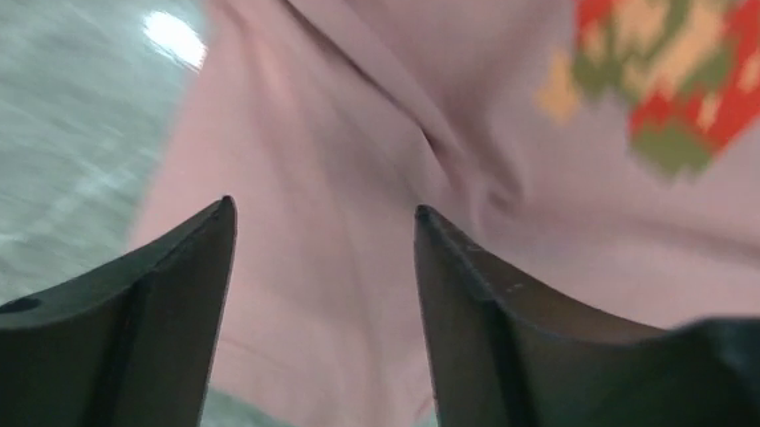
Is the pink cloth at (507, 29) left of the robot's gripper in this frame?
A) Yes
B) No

B

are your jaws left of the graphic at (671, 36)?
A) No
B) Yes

B

